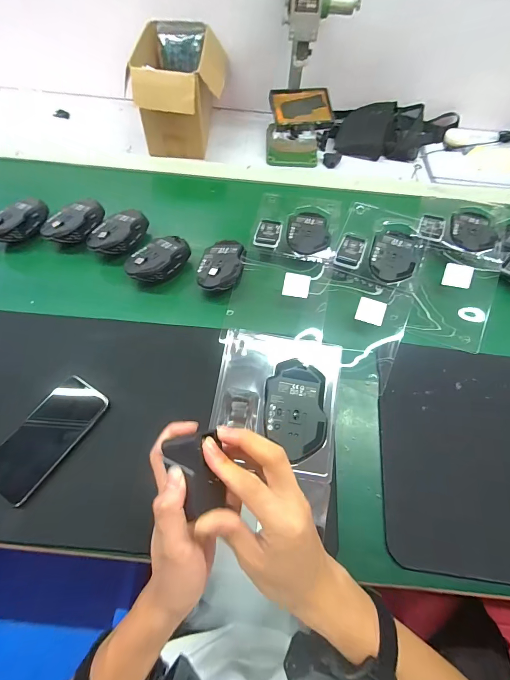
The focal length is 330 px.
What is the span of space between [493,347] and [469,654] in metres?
0.554

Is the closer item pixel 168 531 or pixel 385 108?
pixel 168 531

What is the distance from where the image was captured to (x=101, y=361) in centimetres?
52.3

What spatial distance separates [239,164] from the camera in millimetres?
730

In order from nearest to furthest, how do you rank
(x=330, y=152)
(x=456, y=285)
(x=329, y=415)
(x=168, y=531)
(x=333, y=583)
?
(x=168, y=531) < (x=333, y=583) < (x=329, y=415) < (x=456, y=285) < (x=330, y=152)

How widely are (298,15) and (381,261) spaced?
0.445m

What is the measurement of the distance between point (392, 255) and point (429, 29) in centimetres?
70.0

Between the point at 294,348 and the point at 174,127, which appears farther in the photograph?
the point at 174,127

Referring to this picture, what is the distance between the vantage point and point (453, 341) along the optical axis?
1.711 ft

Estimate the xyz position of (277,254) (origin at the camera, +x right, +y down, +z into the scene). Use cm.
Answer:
(3.8, -14.5, 55.4)

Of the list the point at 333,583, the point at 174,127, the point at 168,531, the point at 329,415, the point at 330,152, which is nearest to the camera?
the point at 168,531

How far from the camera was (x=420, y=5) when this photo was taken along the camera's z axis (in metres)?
0.779

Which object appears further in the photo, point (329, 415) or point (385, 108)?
point (385, 108)

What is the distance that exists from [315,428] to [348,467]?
83 mm

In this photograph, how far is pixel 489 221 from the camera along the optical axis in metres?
0.605

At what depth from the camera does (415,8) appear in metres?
0.782

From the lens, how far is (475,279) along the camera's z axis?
1.765 ft

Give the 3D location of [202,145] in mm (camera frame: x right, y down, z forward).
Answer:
(-113, -420, 703)

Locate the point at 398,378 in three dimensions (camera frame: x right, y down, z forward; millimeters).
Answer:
(209, 57, 478)

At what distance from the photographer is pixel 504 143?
80.2cm

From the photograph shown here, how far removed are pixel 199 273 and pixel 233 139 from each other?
43.4cm

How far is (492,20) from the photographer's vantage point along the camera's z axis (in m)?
0.760

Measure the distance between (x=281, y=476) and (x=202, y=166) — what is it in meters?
0.702
